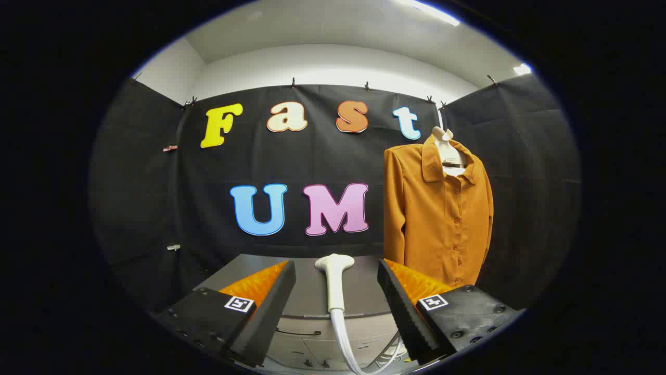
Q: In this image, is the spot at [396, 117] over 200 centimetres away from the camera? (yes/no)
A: No.
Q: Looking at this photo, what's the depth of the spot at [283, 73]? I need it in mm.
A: About 873 millimetres.
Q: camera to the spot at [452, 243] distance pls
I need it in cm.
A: About 40.4 centimetres.
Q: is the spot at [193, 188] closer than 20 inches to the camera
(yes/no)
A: No.
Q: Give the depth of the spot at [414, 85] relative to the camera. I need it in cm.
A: About 107.4 centimetres.
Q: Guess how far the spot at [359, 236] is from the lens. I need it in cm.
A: About 96.0 centimetres.
